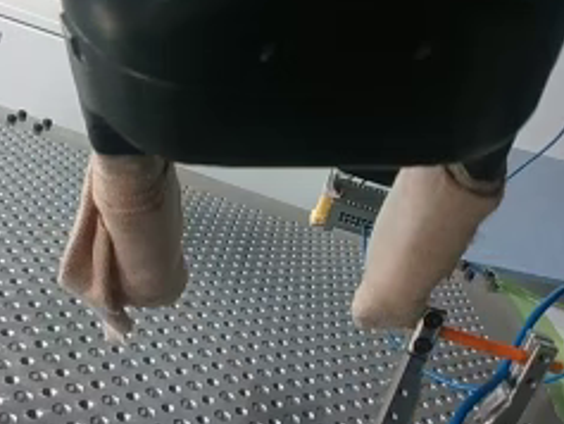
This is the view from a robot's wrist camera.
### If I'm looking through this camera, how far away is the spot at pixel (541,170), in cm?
119.1 cm

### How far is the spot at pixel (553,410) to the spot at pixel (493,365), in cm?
5.8 cm

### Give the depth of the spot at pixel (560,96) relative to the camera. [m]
1.393 m

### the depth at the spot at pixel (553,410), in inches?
21.8 in

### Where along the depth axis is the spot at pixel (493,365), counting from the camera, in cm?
59.5 cm

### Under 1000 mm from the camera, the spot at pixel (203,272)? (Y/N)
Y

